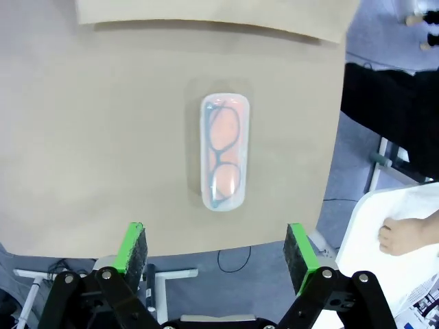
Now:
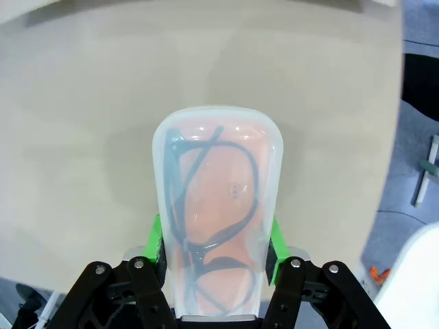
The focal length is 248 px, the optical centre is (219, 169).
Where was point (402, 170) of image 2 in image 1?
[354, 162]
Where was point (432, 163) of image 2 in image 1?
[382, 155]
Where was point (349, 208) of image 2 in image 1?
[308, 172]
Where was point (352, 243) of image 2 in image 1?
[312, 199]
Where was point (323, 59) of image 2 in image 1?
[291, 78]
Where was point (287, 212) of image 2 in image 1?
[268, 173]
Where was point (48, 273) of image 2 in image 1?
[77, 241]
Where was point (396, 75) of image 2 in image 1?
[337, 85]
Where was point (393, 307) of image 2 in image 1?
[351, 262]
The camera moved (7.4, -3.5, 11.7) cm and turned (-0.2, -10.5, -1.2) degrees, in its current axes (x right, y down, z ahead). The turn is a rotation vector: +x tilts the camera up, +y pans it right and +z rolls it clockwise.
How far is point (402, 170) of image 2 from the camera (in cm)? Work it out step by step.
Match in image 1: (354, 162)
Lens distortion: too large to triangulate
Estimated depth ≈ 116.8 cm
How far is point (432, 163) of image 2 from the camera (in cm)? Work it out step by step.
Match in image 1: (382, 155)
Lens distortion: too large to triangulate
Estimated depth ≈ 109.5 cm
